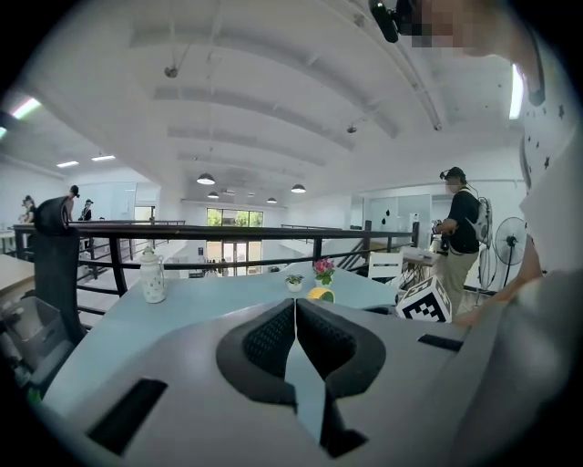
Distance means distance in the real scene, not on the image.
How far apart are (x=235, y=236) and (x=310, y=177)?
18.800 ft

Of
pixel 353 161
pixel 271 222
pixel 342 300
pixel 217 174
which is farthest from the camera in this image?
pixel 271 222

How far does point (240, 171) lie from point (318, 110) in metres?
3.657

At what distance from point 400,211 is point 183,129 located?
7.130m

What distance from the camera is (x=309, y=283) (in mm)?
676

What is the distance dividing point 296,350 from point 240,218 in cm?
614.2

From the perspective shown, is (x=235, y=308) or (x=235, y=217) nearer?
(x=235, y=308)

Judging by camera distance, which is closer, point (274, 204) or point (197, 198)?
point (197, 198)

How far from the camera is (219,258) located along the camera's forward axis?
231.21 inches

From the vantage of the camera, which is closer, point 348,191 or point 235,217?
point 348,191

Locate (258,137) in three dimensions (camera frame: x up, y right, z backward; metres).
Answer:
(2.751, -0.987, -3.479)

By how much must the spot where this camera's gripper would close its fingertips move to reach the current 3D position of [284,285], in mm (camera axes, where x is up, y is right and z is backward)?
(-204, -45, -534)

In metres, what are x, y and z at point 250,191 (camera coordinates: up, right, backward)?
(1.867, -1.879, -5.989)

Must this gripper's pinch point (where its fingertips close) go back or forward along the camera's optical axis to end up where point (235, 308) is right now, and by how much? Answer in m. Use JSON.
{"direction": "forward", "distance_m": 0.309}

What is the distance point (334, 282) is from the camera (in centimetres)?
70.3

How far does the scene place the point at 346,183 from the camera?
4.394m

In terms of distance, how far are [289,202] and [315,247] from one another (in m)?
5.561

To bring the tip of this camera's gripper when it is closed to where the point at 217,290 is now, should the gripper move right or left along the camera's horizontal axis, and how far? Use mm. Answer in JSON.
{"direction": "left", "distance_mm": 325}

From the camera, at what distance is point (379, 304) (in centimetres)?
47.9

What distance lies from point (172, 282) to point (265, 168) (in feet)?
16.693

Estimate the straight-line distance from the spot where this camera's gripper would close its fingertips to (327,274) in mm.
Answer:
498

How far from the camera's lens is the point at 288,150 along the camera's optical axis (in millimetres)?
4167

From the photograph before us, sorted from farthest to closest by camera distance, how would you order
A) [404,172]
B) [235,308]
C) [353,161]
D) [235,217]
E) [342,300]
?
[235,217] → [353,161] → [404,172] → [342,300] → [235,308]

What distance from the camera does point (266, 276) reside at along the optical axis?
721mm

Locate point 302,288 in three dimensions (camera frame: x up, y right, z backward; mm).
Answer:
(-263, 49, -613)

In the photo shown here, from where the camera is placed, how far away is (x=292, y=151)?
424.1cm

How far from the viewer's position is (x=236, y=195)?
5.637 m
